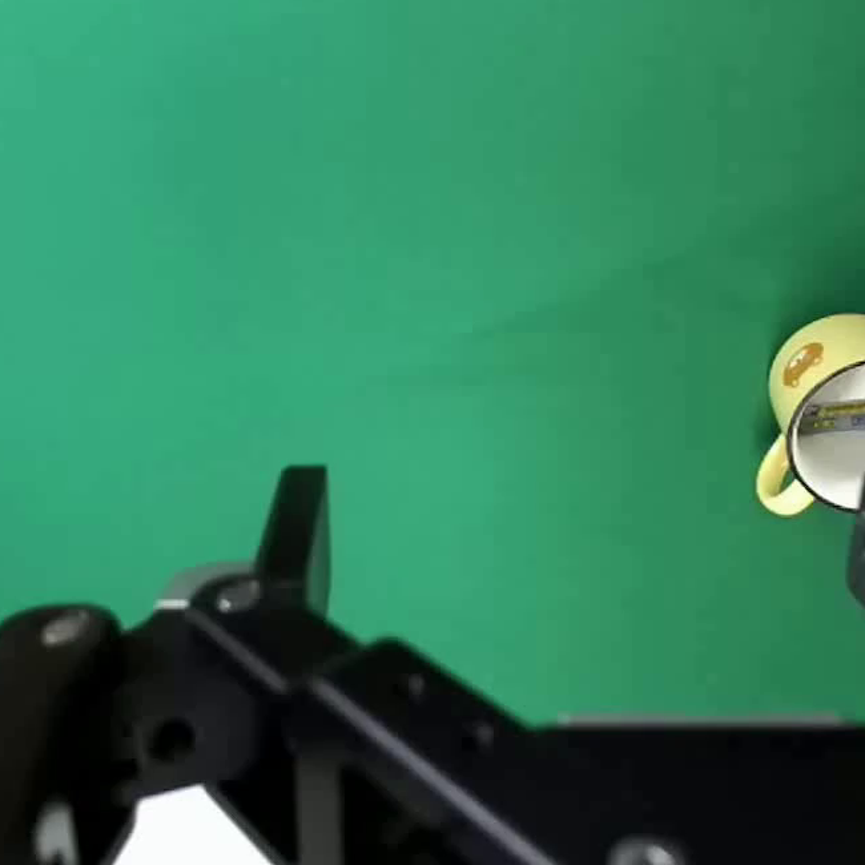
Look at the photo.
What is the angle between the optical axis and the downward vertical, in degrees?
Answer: About 28 deg
